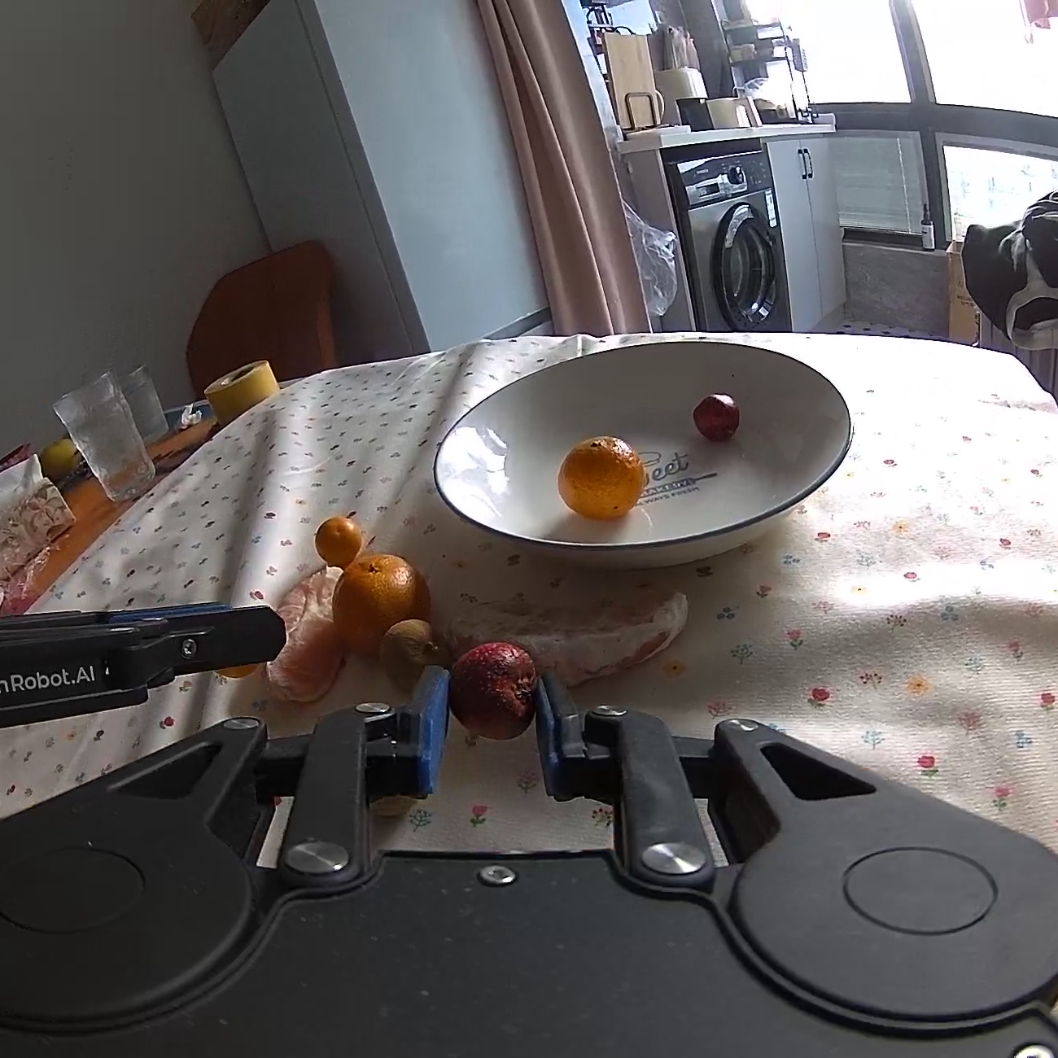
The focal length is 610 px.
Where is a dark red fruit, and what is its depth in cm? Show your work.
Position in the image: (494, 681)
Opposite edges: (493, 643), (493, 738)
Size in pixels = 738 - 643 = 95 px
True size ~ 2.1 cm
Distance = focal length * true size / size in pixels = 610 * 2.1 / 95 = 13.5 cm
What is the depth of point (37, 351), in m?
0.99
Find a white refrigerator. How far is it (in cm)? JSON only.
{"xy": [363, 111], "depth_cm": 84.5}
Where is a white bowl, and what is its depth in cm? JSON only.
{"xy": [711, 497], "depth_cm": 27.1}
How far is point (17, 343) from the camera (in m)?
0.95
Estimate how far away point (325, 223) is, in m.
1.07
